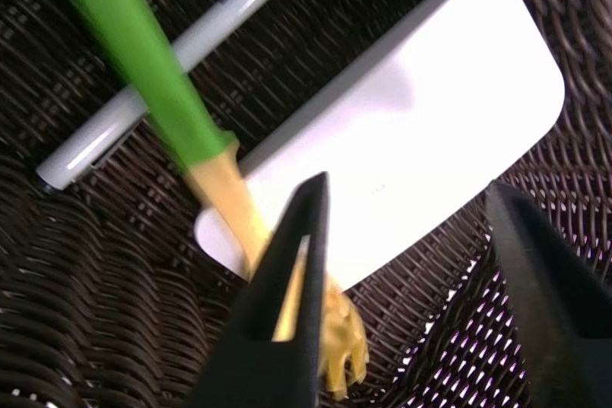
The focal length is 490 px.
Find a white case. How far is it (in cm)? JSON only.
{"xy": [415, 118], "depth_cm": 15.1}
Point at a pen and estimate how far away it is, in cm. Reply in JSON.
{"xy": [104, 127], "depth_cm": 15.3}
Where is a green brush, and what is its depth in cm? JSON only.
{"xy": [134, 50], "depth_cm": 13.8}
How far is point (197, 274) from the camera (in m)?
0.193
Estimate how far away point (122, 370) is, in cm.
12.4
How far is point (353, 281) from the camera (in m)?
0.180
